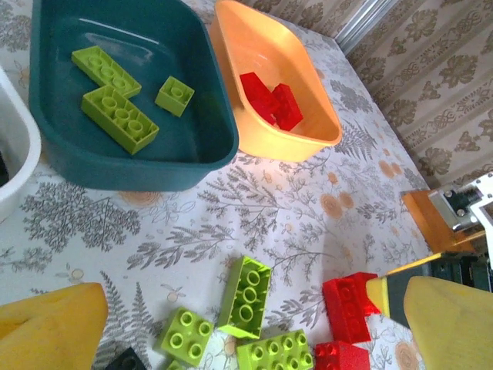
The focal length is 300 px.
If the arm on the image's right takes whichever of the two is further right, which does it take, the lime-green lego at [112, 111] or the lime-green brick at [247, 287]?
The lime-green brick.
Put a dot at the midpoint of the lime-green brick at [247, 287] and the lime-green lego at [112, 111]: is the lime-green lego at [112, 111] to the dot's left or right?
Left.
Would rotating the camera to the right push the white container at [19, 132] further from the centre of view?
Yes.
